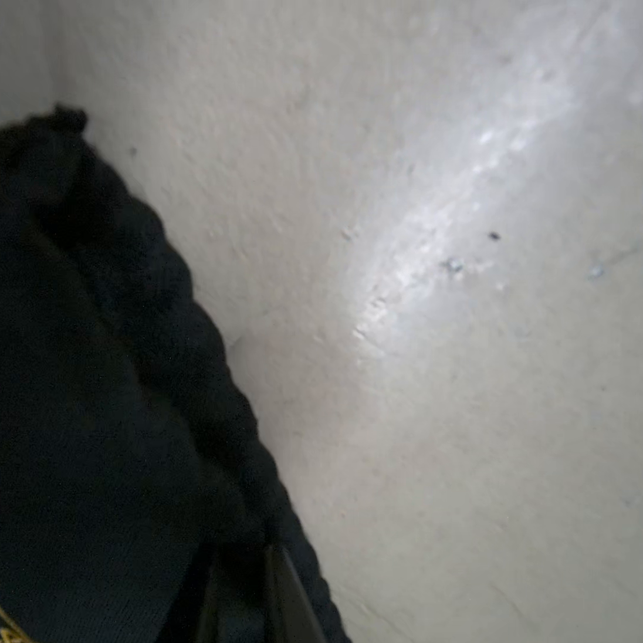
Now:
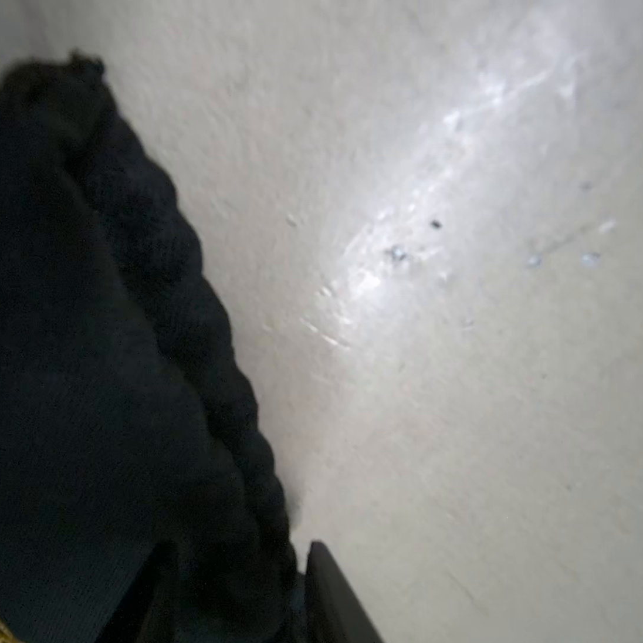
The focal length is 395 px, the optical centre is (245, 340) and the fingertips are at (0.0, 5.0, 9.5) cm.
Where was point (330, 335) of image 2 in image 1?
[380, 347]
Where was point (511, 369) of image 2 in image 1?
[569, 381]
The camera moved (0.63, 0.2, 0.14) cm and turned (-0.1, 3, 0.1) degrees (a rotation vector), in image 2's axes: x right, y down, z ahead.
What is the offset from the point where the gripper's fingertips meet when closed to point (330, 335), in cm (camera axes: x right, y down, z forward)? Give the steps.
In image 1: (380, 347)
Lens distortion: small
Corrected for the turn = (380, 347) rotated by (0.1, -3, -0.1) degrees = (357, 346)
Parallax in x = 357 - 330 = 27 px
Pixels from centre = 357 - 245 = 112 px
Depth = (focal length * move right - pixels from centre * move ahead) / parallax = (395 * 0.63 - 112 * 0.14) / 27 = (248.85 - 15.68) / 27 = 233.17 / 27 = 8.6 cm
Right of the camera = (x - centre x) * depth / focal length = (330 - 245) * 8.6 / 395 = 1.9 cm
Down from the camera = (y - centre y) * depth / focal length = (335 - 340) * 8.6 / 395 = -0.1 cm
From the fingertips = (right, down, depth) - fingertips = (1.9, -0.1, 8.6) - (0.0, 5.0, 9.5) = (1.9, -5.1, -0.9) cm
Would the fingertips close on that exact spot? no
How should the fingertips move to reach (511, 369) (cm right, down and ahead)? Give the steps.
In image 1: (569, 381)
Lens distortion: small
Corrected for the turn = (569, 381) rotated by (0.1, -3, -0.1) degrees = (536, 378)
Parallax in x = 536 - 511 = 25 px
Pixels from centre = 536 - 245 = 291 px
Depth = (focal length * move right - pixels from centre * move ahead) / parallax = (395 * 0.63 - 291 * 0.14) / 25 = (248.85 - 40.74) / 25 = 208.11 / 25 = 8.3 cm
Right of the camera = (x - centre x) * depth / focal length = (511 - 245) * 8.3 / 395 = 5.6 cm
Down from the camera = (y - centre y) * depth / focal length = (369 - 340) * 8.3 / 395 = 0.6 cm
From the fingertips = (right, down, depth) - fingertips = (5.6, 0.6, 8.3) - (0.0, 5.0, 9.5) = (5.6, -4.4, -1.2) cm
Would the fingertips close on that exact spot? no
